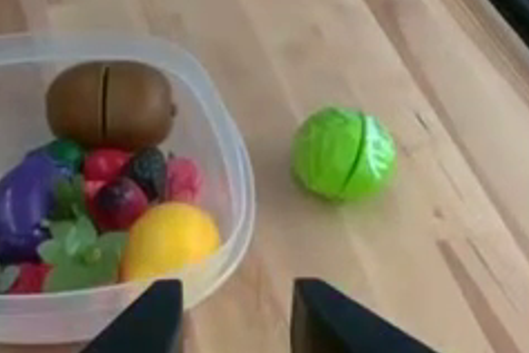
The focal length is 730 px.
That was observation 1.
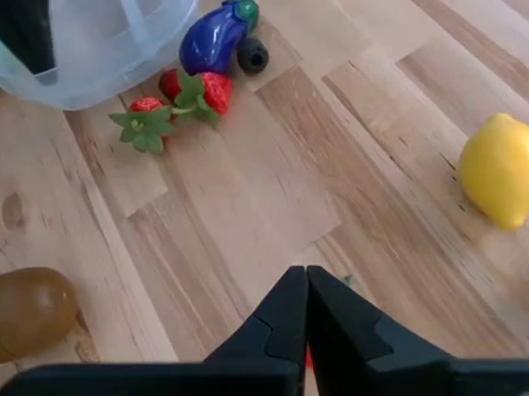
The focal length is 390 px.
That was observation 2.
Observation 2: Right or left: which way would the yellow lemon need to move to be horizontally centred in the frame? left
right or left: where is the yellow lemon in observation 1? left
